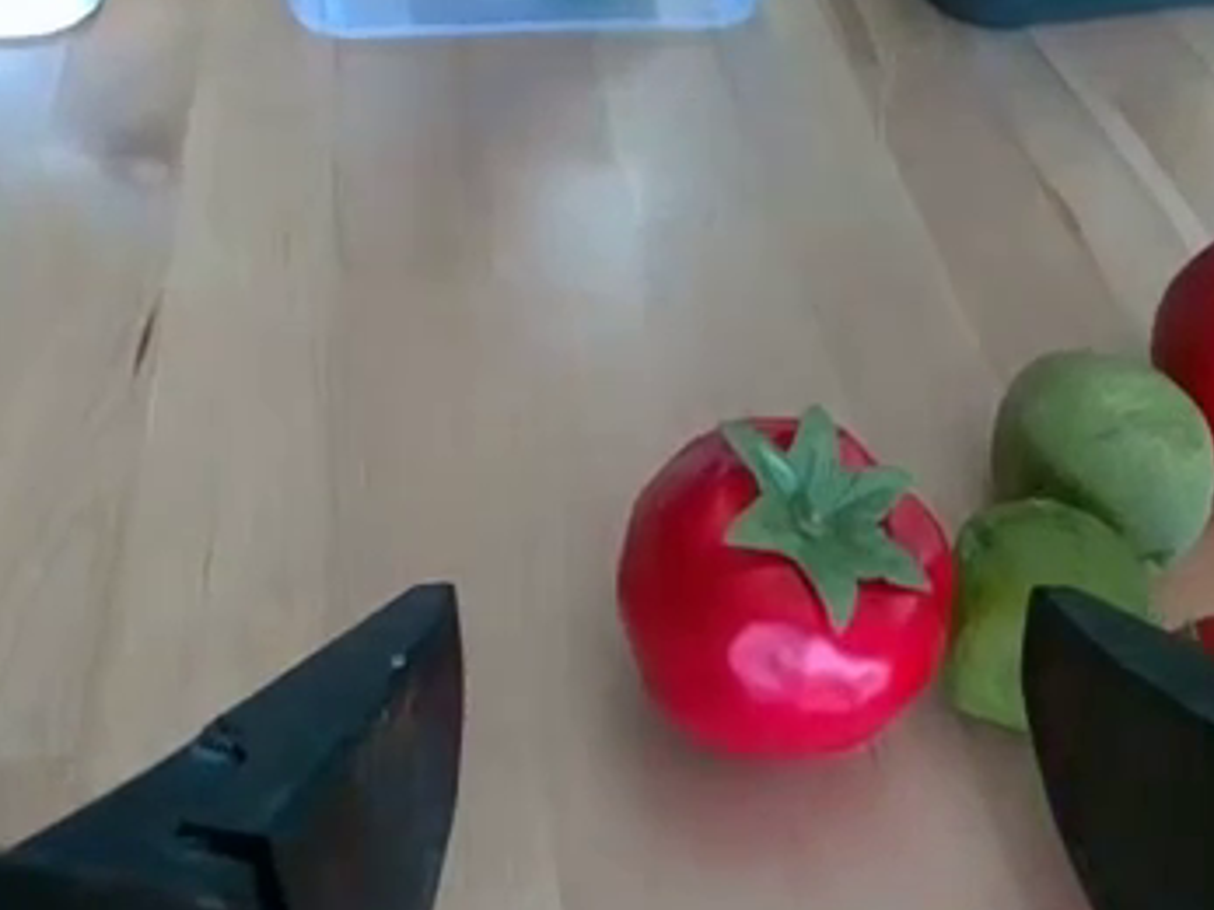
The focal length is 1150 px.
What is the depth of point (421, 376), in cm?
31.4
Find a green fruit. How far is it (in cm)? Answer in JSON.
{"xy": [1030, 544], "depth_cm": 24.2}
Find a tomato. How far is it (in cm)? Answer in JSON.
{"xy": [788, 565], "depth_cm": 20.9}
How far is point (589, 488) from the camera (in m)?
0.294
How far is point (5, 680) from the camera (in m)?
0.250
